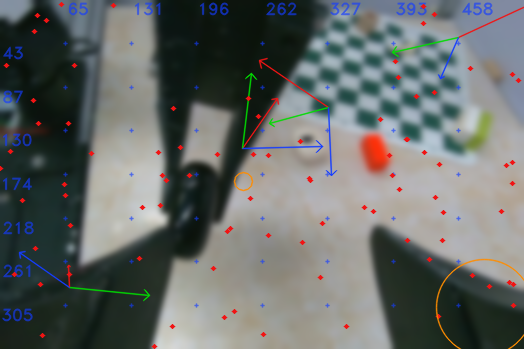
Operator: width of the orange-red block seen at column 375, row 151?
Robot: 0.035 m
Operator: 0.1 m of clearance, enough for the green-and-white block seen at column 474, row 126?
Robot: yes
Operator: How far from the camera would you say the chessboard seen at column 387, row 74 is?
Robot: 0.604 m
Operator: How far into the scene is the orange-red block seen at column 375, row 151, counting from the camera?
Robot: 0.478 m
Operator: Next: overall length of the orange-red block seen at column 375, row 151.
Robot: 0.057 m
